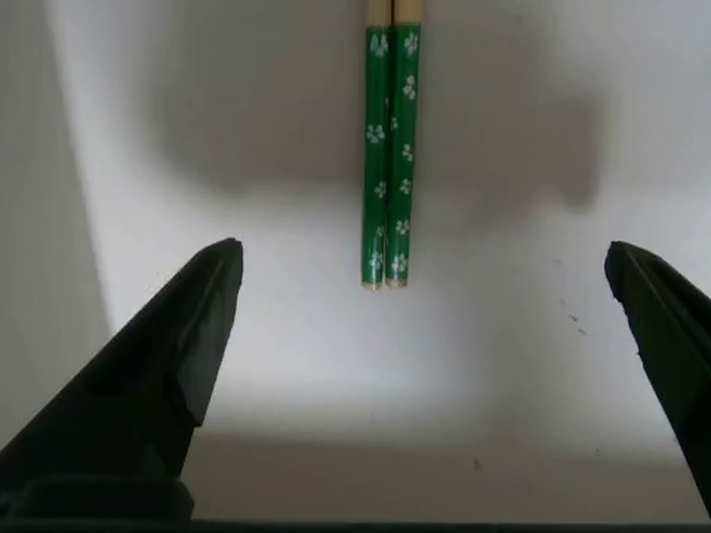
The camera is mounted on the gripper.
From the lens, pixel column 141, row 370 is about 8.2 cm away.
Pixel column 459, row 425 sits 18.7 cm from the camera.
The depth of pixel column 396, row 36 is 12.9 cm.
